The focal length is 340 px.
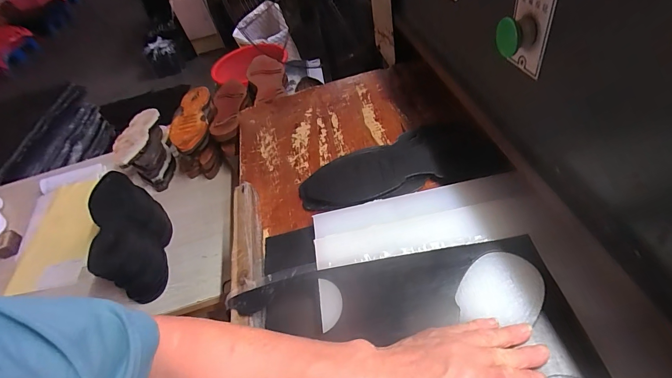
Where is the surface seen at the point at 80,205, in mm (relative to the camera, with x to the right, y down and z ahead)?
(-806, 51, 1081)

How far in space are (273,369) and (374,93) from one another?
0.597 m

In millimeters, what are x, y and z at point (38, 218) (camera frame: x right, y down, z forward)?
(-930, 91, 1071)

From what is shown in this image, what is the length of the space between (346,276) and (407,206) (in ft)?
0.451

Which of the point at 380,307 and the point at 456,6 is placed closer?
the point at 380,307

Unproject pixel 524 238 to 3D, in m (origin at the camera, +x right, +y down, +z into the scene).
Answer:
(0.227, 0.059, 0.412)

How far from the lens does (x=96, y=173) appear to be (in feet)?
3.608

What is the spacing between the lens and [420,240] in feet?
1.430

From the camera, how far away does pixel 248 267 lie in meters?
0.494

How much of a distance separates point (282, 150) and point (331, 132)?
10.6 centimetres

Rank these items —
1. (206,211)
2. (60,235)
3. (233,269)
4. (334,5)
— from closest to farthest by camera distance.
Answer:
(233,269) → (206,211) → (60,235) → (334,5)

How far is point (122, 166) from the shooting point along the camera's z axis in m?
0.943

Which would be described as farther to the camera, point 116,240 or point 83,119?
point 83,119

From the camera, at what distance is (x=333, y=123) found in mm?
706

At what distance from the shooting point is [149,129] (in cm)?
102.6

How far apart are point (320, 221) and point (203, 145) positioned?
584mm

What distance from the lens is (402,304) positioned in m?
0.390

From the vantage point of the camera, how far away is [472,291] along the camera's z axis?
0.384 metres

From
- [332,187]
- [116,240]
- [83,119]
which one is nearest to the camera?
[332,187]

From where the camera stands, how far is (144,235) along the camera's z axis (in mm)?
724

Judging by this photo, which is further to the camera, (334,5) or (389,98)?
(334,5)

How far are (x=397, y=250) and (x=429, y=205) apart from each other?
8.8 cm

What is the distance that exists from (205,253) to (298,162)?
0.342m
